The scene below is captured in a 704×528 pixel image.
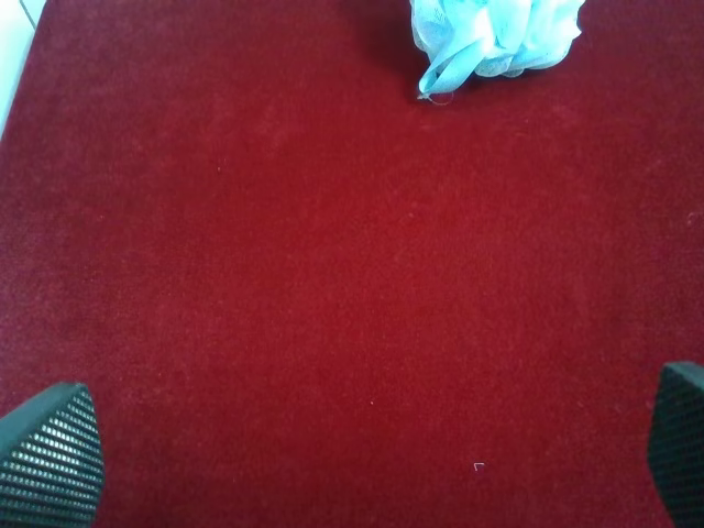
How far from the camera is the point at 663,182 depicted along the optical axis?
442 millimetres

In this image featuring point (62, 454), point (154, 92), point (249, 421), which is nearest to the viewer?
point (62, 454)

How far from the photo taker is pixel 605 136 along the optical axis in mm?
467

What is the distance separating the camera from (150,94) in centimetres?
51.8

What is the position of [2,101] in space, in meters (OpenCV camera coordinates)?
(-0.273, -0.127, 0.524)

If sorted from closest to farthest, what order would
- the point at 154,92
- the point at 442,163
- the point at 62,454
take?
the point at 62,454 < the point at 442,163 < the point at 154,92

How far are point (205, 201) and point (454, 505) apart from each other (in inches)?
9.92

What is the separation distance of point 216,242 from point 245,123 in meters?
0.107

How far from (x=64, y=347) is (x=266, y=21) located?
31.1cm

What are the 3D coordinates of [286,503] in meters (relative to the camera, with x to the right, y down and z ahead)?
(-0.035, 0.121, 0.344)

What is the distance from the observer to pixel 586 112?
1.579ft

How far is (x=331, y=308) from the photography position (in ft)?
1.327

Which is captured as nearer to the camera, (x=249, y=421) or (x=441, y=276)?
(x=249, y=421)

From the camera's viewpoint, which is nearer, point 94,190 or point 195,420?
point 195,420

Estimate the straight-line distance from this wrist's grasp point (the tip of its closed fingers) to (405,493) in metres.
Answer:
0.241

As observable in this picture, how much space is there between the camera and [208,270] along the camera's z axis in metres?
0.425

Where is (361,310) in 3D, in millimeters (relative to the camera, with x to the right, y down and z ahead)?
(4, 27, 403)

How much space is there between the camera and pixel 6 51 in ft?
1.775

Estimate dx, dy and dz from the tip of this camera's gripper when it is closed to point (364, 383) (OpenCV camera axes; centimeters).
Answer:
(0.2, 3.8, 25.7)

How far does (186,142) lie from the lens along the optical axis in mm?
488

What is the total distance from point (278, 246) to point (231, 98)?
0.145 meters

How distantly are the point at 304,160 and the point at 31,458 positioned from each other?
395 millimetres

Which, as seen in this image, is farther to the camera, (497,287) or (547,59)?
(547,59)

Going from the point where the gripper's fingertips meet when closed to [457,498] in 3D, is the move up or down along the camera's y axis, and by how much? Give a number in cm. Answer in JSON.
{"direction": "down", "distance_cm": 9.0}

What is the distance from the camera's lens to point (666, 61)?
0.505m

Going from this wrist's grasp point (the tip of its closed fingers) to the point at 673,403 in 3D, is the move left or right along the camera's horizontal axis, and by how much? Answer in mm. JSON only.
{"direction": "right", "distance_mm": 51}

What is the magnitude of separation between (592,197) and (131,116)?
335 mm
